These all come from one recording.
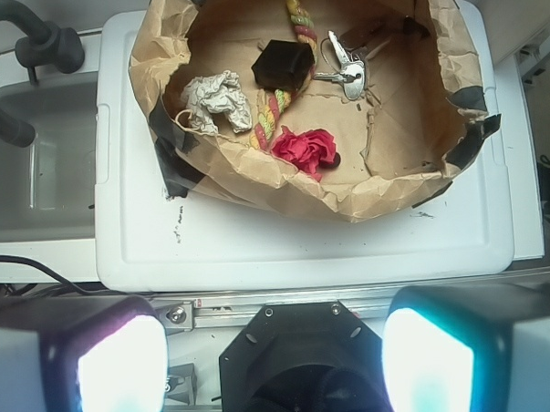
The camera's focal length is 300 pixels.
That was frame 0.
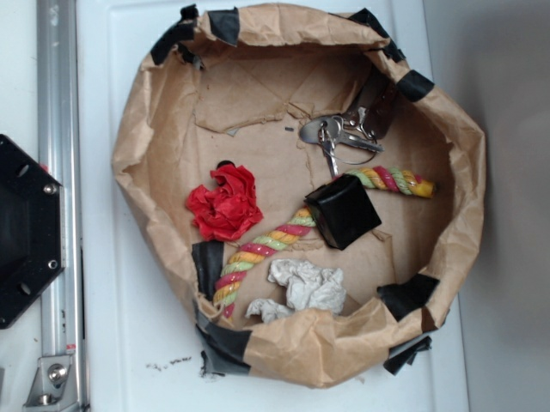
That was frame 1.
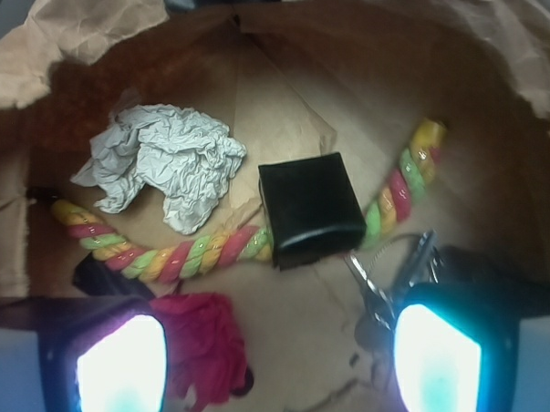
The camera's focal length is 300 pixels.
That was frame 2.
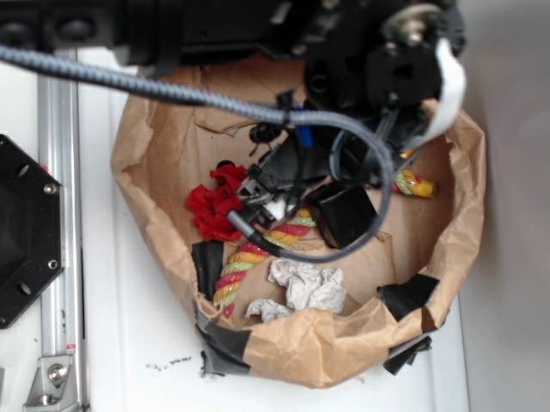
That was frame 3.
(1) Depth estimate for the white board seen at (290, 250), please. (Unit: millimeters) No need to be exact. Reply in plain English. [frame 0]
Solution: The white board seen at (290, 250) appears at a camera distance of 285 millimeters.
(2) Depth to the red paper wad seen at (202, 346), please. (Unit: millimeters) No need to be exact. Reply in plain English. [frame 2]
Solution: As far as I can tell, the red paper wad seen at (202, 346) is 133 millimeters from the camera.
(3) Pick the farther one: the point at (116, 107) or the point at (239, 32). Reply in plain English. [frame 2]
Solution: Between the point at (116, 107) and the point at (239, 32), the object deeper in the scene is the point at (239, 32).
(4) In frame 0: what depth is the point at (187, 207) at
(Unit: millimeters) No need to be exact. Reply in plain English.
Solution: Seen from the camera, the point at (187, 207) lies at a depth of 289 millimeters.
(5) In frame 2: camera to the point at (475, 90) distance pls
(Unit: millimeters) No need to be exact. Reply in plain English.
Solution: The point at (475, 90) is at a depth of 114 millimeters.
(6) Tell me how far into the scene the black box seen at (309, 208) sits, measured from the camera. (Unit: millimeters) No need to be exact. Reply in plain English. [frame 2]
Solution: The range from the camera to the black box seen at (309, 208) is 132 millimeters.
